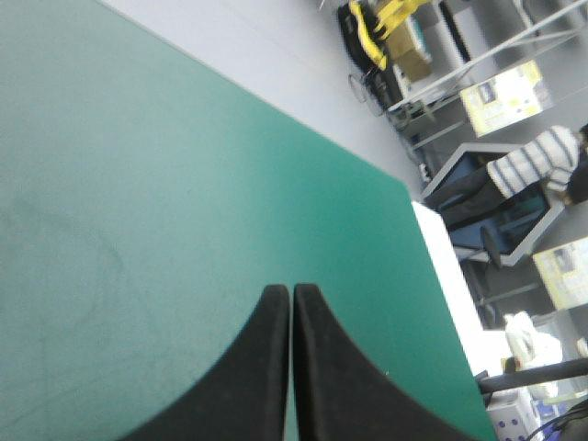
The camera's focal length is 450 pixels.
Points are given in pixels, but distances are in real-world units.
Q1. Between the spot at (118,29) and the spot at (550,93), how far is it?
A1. 175.1 inches

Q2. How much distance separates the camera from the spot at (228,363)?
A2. 3.1 inches

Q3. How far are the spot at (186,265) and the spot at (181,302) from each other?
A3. 1.3 inches

